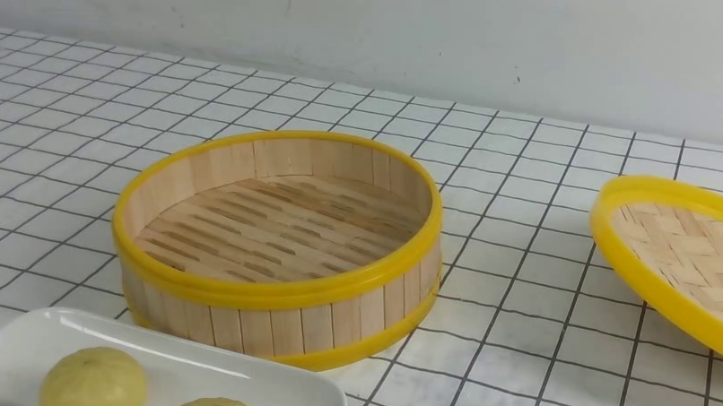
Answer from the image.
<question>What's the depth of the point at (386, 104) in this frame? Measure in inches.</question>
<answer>Estimated at 34.8 inches.</answer>
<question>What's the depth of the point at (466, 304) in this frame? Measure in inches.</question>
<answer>Estimated at 22.3 inches.</answer>
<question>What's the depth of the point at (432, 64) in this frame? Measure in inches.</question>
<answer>Estimated at 34.6 inches.</answer>
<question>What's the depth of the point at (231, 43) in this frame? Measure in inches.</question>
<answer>Estimated at 38.7 inches.</answer>
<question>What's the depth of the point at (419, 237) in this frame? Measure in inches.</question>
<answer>Estimated at 20.4 inches.</answer>
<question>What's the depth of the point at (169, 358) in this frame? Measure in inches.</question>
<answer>Estimated at 19.9 inches.</answer>
